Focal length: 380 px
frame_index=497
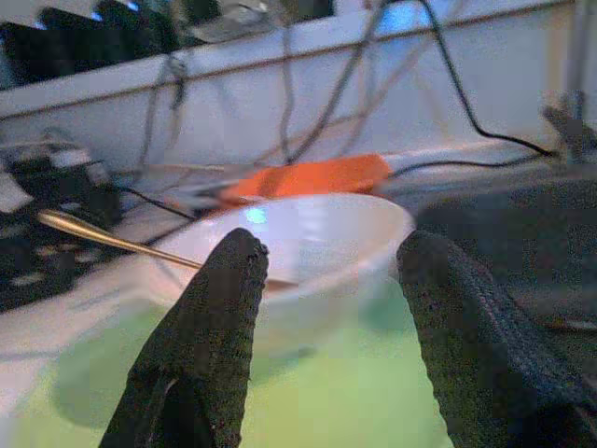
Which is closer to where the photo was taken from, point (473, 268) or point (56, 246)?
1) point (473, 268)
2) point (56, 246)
1
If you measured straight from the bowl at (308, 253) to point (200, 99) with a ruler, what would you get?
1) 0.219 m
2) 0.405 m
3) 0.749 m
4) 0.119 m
2
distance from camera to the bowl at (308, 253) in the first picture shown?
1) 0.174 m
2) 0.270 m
2
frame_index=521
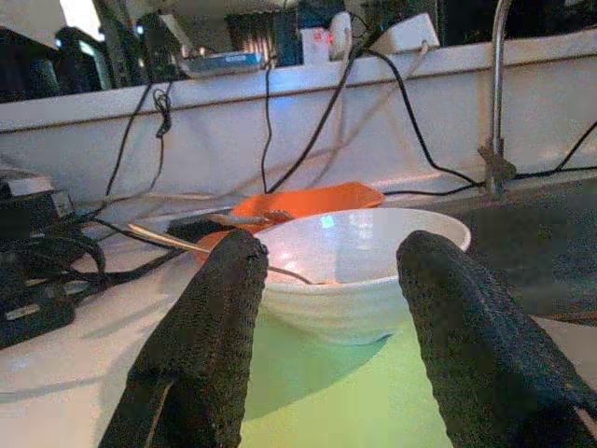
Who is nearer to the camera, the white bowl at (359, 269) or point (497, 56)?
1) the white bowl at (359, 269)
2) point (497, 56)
1
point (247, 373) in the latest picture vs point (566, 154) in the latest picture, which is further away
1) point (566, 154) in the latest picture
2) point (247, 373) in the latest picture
1
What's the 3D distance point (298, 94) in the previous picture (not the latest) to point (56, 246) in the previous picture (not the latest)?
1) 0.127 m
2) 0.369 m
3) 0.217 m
2
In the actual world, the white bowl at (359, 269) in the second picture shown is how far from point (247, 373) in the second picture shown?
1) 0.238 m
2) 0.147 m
1
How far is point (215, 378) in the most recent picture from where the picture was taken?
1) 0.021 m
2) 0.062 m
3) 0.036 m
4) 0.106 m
2
